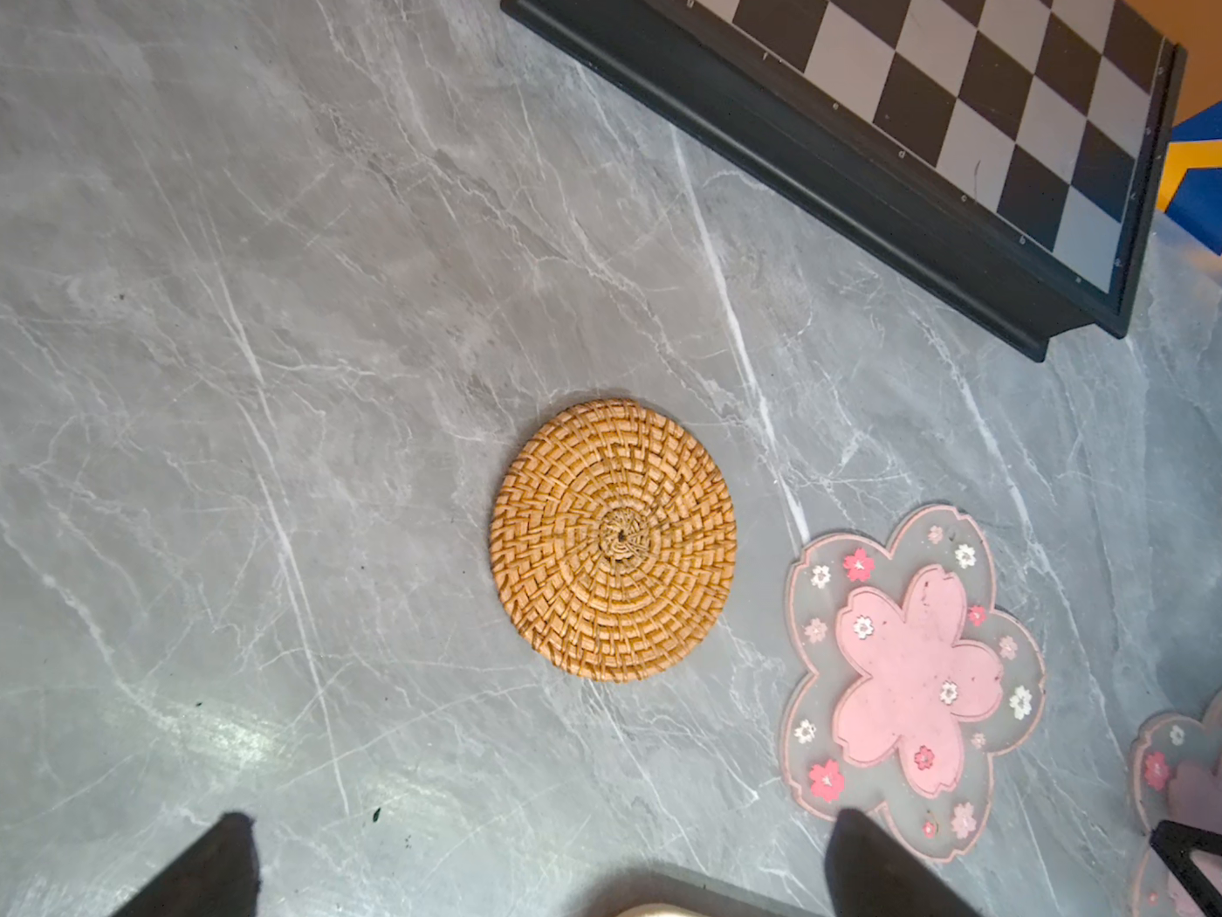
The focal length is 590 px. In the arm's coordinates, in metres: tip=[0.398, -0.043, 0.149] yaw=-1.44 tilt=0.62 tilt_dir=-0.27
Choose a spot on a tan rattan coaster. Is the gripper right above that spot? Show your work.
Tan rattan coaster: pixel (614, 541)
Spot straight below the gripper: (443, 689)
Gap right in the image ≈ 0.069 m
Gap up in the image ≈ 0.054 m
Image right, in the arm's axes = (cos(yaw), sin(yaw)) = (cos(-1.44), sin(-1.44)) = (0.130, -0.991)
Image up, in the arm's axes = (-sin(yaw), cos(yaw)) = (0.991, 0.130)
Move = gap right * image right + gap up * image up = 0.069 * (0.130, -0.991) + 0.054 * (0.991, 0.130) = (0.062, -0.061) m
New position = tip + move = (0.398, -0.043) + (0.062, -0.061) = (0.460, -0.104) m
Length of the move = sqrt(0.062^2 + (-0.061)^2) = 0.087 m
Lined up (within 0.02 m)? 0.087 >= 0.02, so no
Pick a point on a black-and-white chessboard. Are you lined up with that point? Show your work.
Black-and-white chessboard: pixel (1010, 86)
Spot straight below the gripper: (443, 689)
Gap right in the image ≈ 0.250 m
Gap up in the image ≈ 0.247 m
Image right, in the arm's axes = (cos(yaw), sin(yaw)) = (cos(-1.44), sin(-1.44)) = (0.130, -0.991)
Image up, in the arm's axes = (-sin(yaw), cos(yaw)) = (0.991, 0.130)
Move = gap right * image right + gap up * image up = 0.250 * (0.130, -0.991) + 0.247 * (0.991, 0.130) = (0.277, -0.216) m
New position = tip + move = (0.398, -0.043) + (0.277, -0.216) = (0.675, -0.259) m
Length of the move = sqrt(0.277^2 + (-0.216)^2) = 0.351 m
Lined up (within 0.02 m)? 0.351 >= 0.02, so no
